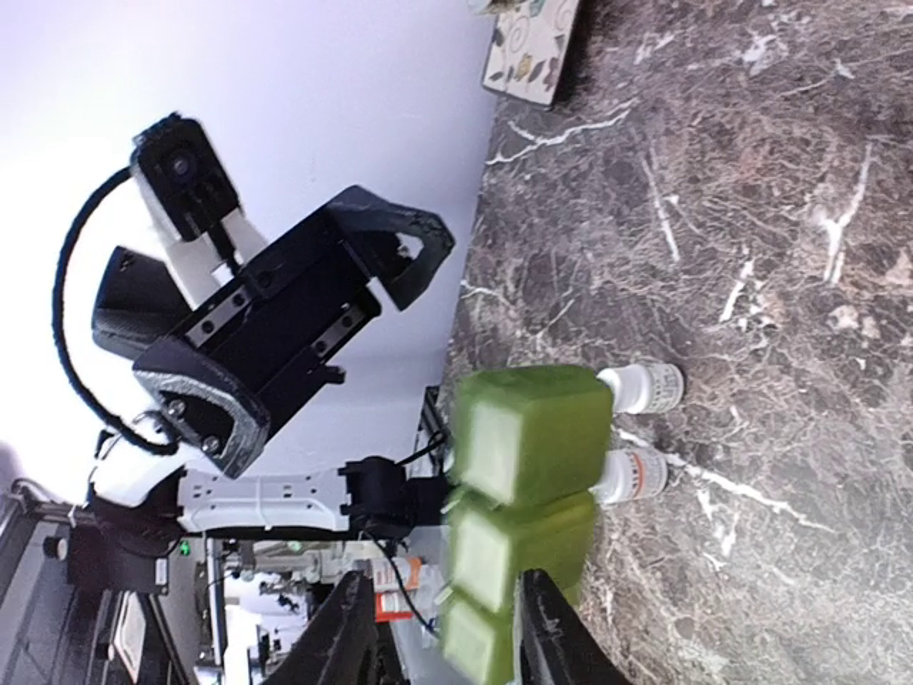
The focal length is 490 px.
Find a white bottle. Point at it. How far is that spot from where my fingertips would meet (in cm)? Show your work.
Where the fingertips would meet: at (444, 591), depth ≈ 9.4 cm
White bottle: at (645, 388), depth ≈ 26.3 cm
Forward = object depth - fingertip depth = 26.3 - 9.4 = 16.9 cm
Right of the fingertips ≈ 11.5 cm
Down from the fingertips ≈ -2.6 cm
Straight-line distance = √(forward² + right² + down²) = √(16.9² + 11.5² + (-2.6)²) = 20.6 cm
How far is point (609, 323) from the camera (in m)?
0.348
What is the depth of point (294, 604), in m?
3.362
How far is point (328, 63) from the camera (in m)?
0.541
